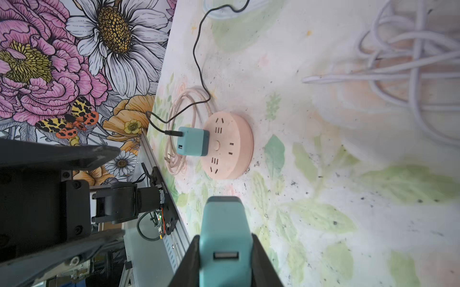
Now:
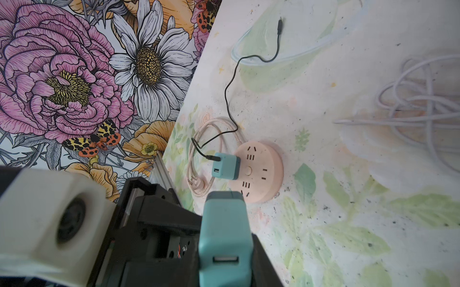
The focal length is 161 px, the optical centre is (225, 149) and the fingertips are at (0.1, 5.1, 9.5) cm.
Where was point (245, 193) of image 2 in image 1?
[214, 170]
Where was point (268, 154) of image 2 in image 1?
[235, 125]
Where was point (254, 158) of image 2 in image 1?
[222, 131]
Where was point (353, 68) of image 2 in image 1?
[331, 9]
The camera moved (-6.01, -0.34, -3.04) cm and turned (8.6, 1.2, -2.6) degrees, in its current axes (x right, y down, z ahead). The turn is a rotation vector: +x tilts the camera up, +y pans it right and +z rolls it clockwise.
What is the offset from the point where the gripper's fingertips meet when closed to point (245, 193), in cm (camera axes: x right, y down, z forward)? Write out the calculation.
In image 1: (214, 170)
Lens distortion: small
Without the rotation = (214, 170) rotated by (-8.6, -1.2, 2.6) degrees = (209, 195)
Shift in x = 209 - 245 = -36 px
Pixels from centre = 209 - 225 = -16 px
Depth = (focal length * move right - pixels from centre * move ahead) / shift = (161 * (-6.01) - (-16) * (-3.04)) / (-36) = (-967.61 - 48.64) / (-36) = -1016.25 / (-36) = 28.2 cm
Right of the camera: about 3.5 cm
Down from the camera: about 7.2 cm
Offset = (right, down, depth) - fingertips = (3.5, 7.2, 28.2) - (0.1, 5.1, 9.5) = (3.4, 2.1, 18.7) cm
Would closing now pinch that exact spot? no
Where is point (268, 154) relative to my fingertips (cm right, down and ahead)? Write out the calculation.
In image 1: (235, 125)
Lens distortion: small
Without the rotation = (235, 125) rotated by (-8.6, -1.2, 2.6) degrees = (232, 150)
Shift in x = 232 - 268 = -36 px
Pixels from centre = 232 - 225 = 7 px
Depth = (focal length * move right - pixels from centre * move ahead) / shift = (161 * (-6.01) - 7 * (-3.04)) / (-36) = (-967.61 - (-21.28)) / (-36) = -946.33 / (-36) = 26.3 cm
Right of the camera = (x - centre x) * depth / focal length = (268 - 225) * 26.3 / 161 = 7.0 cm
Down from the camera = (y - centre y) * depth / focal length = (154 - 149) * 26.3 / 161 = 0.8 cm
Offset = (right, down, depth) - fingertips = (7.0, 0.8, 26.3) - (0.1, 5.1, 9.5) = (6.9, -4.3, 16.8) cm
Would closing now pinch that exact spot? no
